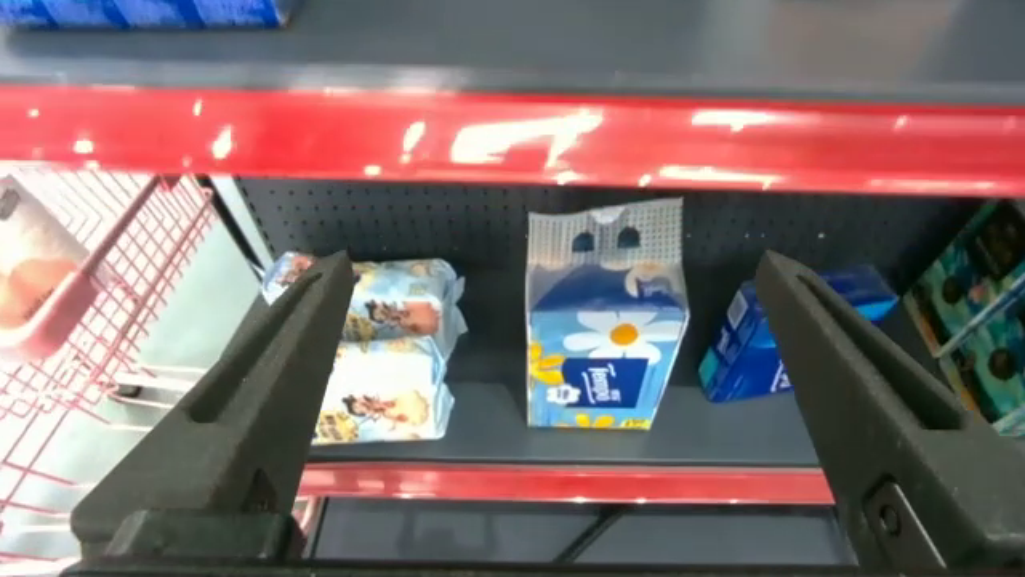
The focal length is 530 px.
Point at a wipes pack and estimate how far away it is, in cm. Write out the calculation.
Pixel: (385, 361)
Endpoints: (379, 439), (409, 262)
Size in pixels = √((409 - 379)² + (439 - 262)²) = 180 px
Physical size ≈ 19.2 cm
Distance = focal length × physical size / size in pixels = 530 × 19.2 / 180 = 56.5 cm
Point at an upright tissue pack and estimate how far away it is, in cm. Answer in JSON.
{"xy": [607, 329], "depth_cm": 44.7}
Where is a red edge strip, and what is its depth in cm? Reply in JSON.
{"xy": [530, 129], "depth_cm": 23.3}
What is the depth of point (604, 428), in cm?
58.0
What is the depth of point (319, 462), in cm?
56.2
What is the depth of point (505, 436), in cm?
57.6
